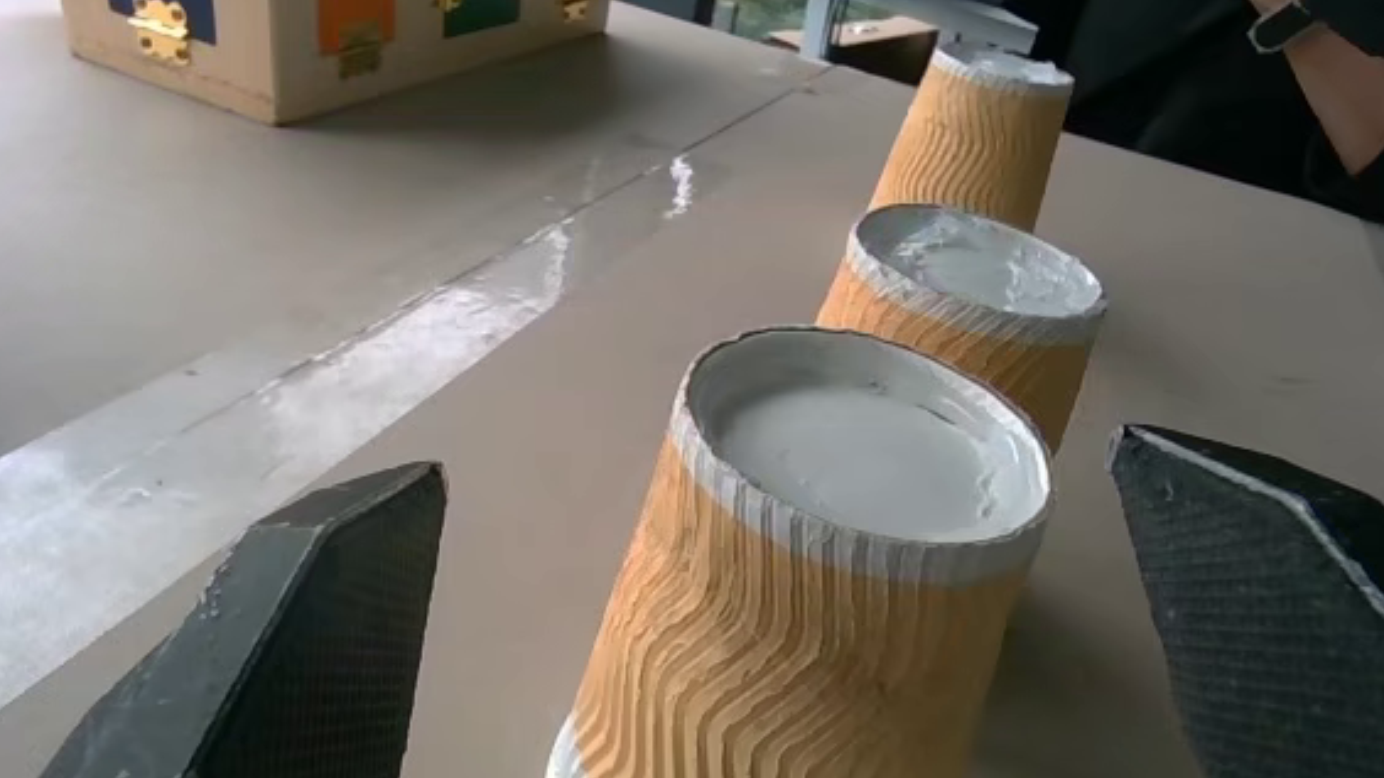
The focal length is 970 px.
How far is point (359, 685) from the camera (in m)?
0.077
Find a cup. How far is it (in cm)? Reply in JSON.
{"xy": [801, 663], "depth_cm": 12.5}
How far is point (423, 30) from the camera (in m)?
0.468
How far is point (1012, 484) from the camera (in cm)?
13.4
